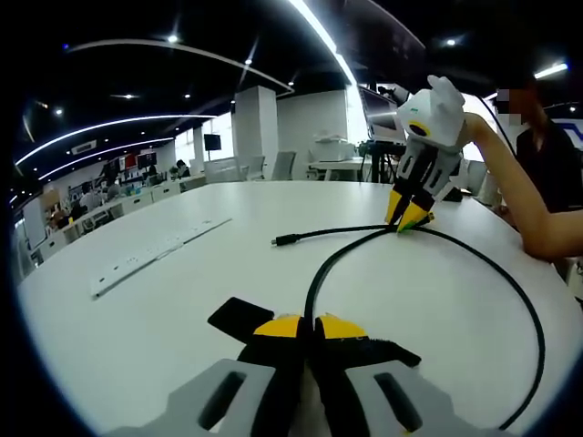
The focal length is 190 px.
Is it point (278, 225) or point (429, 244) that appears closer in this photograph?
point (429, 244)

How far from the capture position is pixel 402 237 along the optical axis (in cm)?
24.2

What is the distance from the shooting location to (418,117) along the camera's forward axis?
0.152 m

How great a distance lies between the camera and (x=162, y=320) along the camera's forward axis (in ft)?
0.391

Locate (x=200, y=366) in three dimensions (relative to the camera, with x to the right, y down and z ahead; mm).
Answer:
(-67, 92, 86)

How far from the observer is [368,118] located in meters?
0.665

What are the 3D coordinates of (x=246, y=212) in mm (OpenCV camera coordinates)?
(-124, -26, 404)

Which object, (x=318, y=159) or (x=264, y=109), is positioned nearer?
(x=318, y=159)

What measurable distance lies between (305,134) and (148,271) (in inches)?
192.58

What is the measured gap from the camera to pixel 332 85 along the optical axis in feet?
12.402

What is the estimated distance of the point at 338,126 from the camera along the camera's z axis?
4127 millimetres

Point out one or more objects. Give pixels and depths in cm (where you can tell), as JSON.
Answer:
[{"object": "black Velcro strap", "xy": [239, 316], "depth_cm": 13.2}, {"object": "black charging cable", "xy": [314, 282]}, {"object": "long white strip", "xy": [155, 255], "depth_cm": 22.4}, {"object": "white round table", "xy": [182, 309], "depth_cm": 13.5}]

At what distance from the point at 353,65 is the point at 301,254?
4.275 m

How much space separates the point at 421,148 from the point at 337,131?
4.546m

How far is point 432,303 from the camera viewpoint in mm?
124

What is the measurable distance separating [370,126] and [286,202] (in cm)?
50.6

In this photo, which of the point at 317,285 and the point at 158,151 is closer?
the point at 317,285

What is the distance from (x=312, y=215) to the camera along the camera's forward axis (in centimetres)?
35.4
